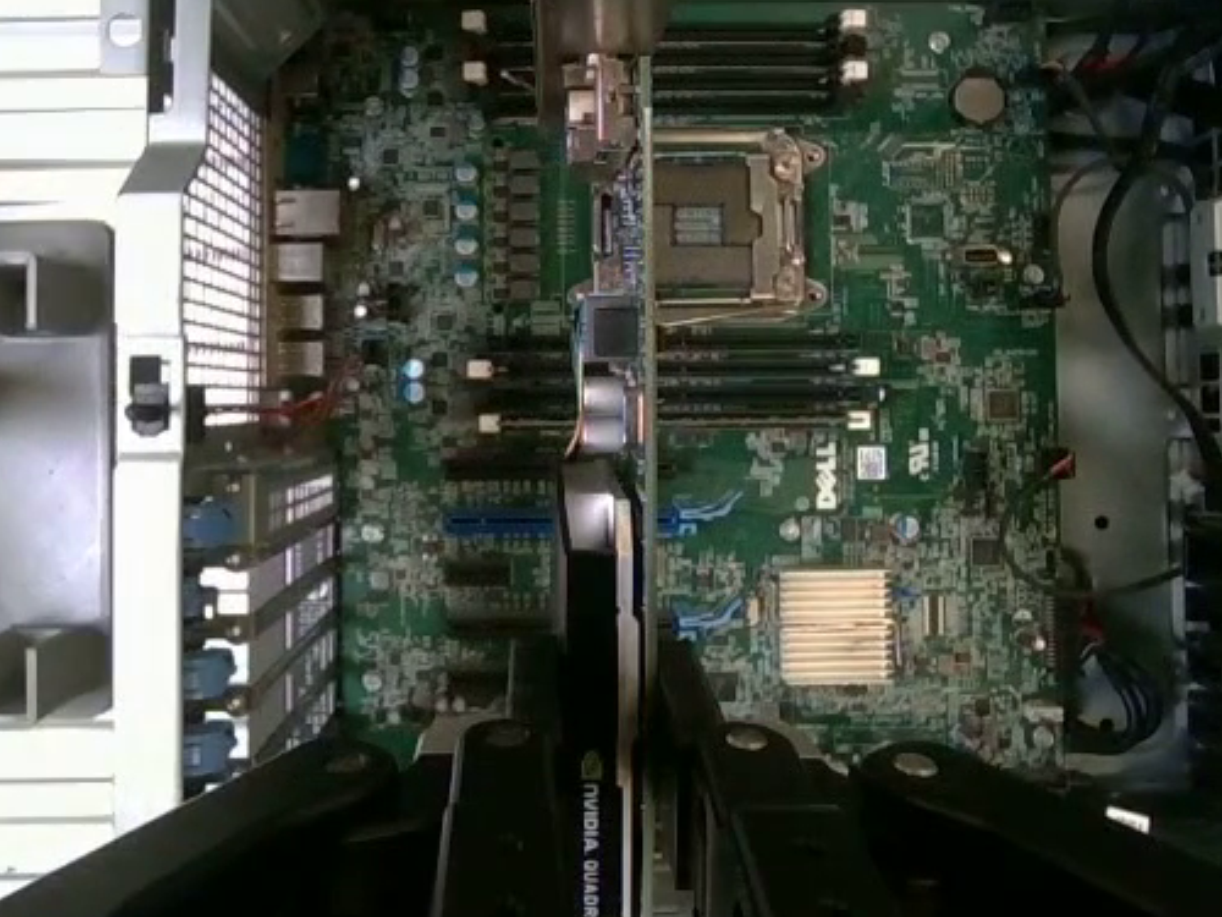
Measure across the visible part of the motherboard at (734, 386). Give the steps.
True size ≈ 29.2 cm
Edges: (312, 389), (1055, 385)
Size in pixels = sqrt((1055 - 312)^2 + (389 - 385)^2) = 743 px
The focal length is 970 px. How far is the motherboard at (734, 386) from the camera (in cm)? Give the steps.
Distance = focal length * true size / size in pixels = 970 * 29.2 / 743 = 38.1 cm
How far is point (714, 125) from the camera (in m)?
0.38
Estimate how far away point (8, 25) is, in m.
0.41
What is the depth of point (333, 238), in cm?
36.1
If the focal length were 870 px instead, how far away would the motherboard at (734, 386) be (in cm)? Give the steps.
Distance = focal length * true size / size in pixels = 870 * 29.2 / 743 = 34.2 cm
